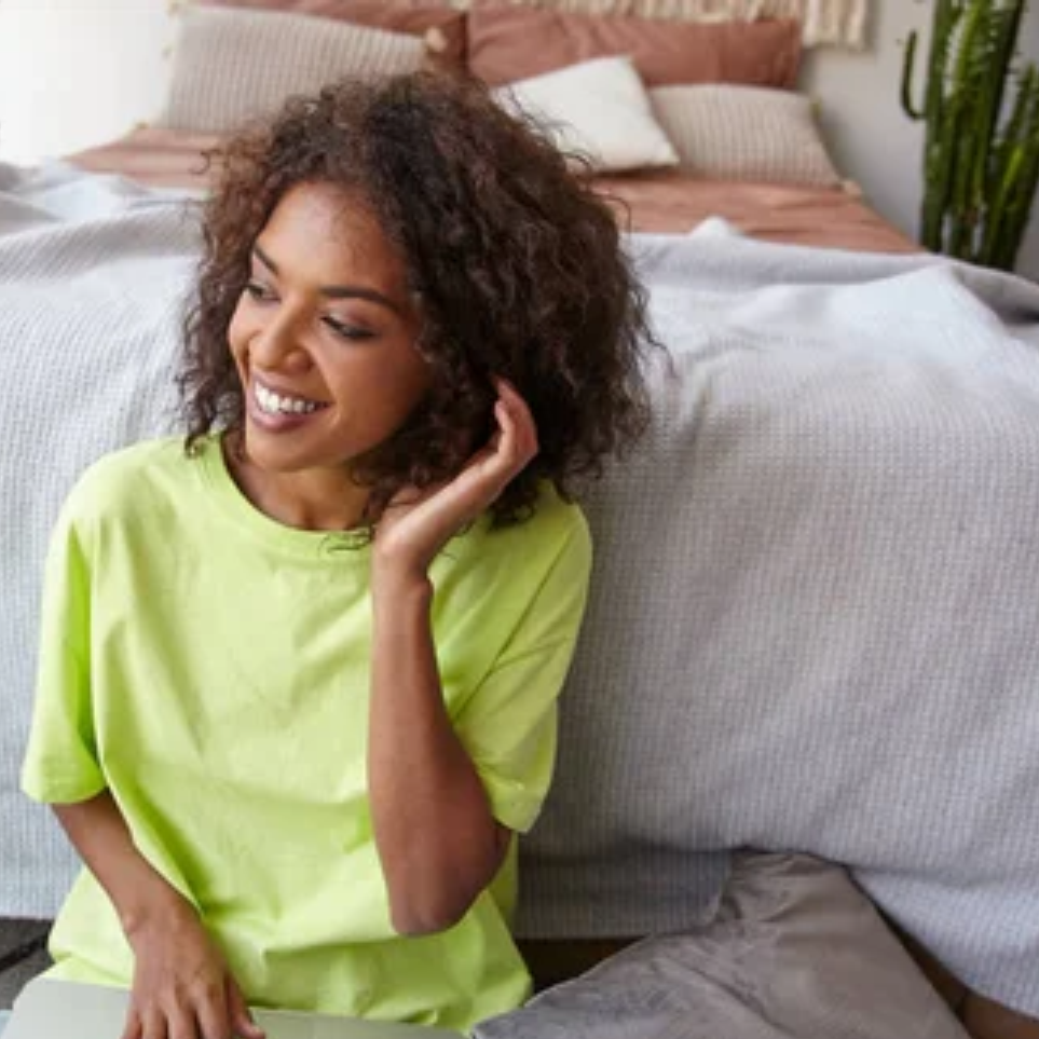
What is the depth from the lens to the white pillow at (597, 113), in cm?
245.7
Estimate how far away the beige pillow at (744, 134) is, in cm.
258.8
